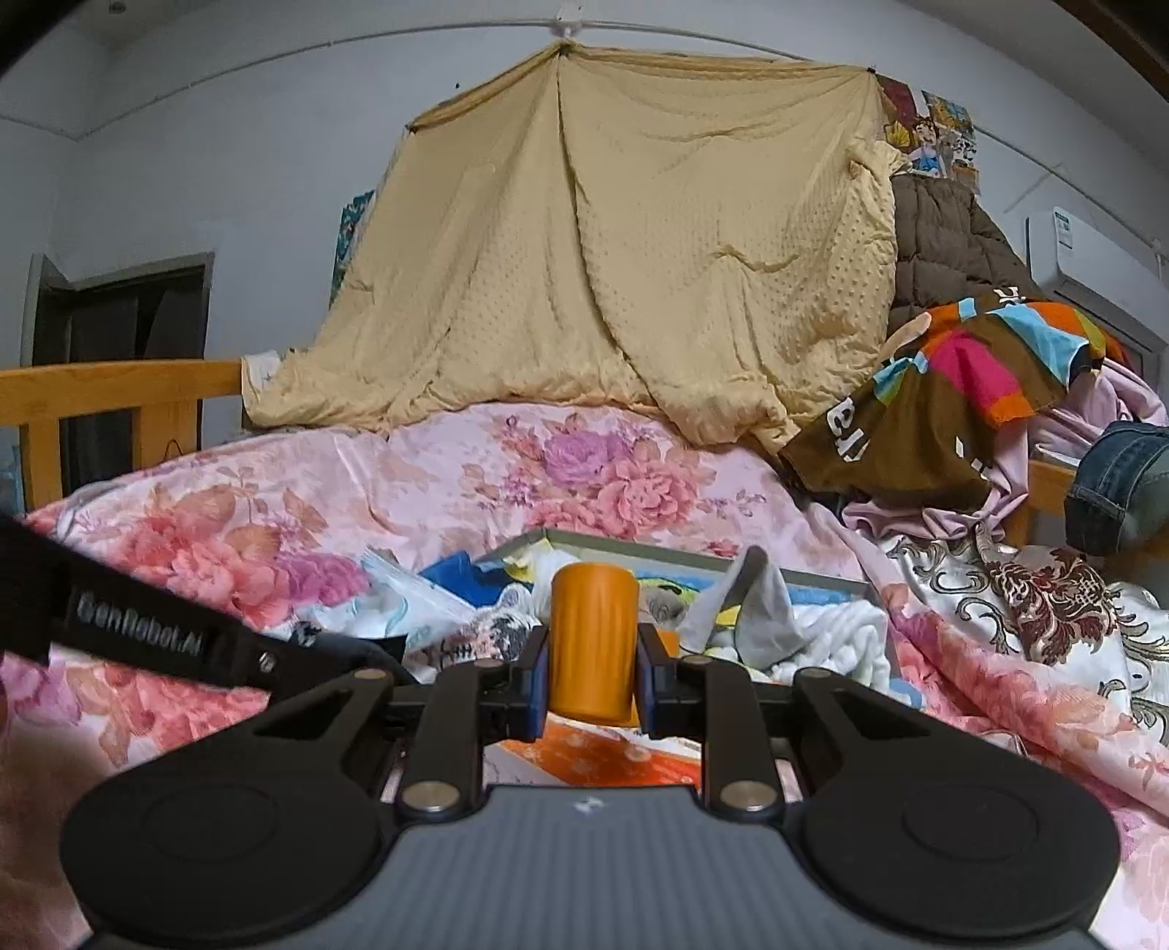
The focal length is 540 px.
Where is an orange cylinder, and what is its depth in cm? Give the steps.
Position in the image: (592, 640)
Edges: (592, 723), (594, 561)
Span in the image = sqrt((594 - 592)**2 + (723 - 561)**2) = 162 px
Physical span ~ 3.9 cm
Depth = focal length * physical span / span in the image = 540 * 3.9 / 162 = 13.0 cm
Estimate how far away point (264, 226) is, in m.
1.241
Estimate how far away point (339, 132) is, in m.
1.174
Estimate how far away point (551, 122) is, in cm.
109.1
